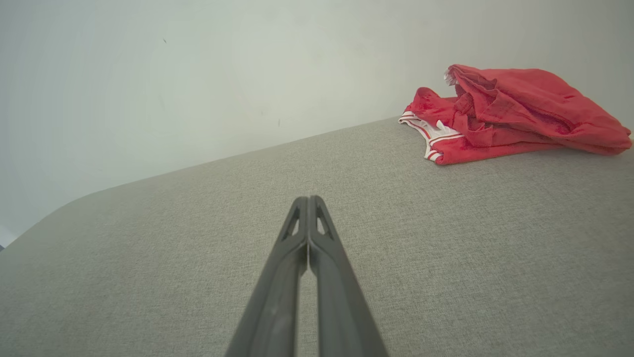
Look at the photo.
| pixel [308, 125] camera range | 639mm |
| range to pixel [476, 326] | 153mm |
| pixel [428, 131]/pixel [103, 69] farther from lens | pixel [103, 69] |
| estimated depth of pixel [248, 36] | 533mm |
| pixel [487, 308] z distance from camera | 158mm |
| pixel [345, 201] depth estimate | 269mm |
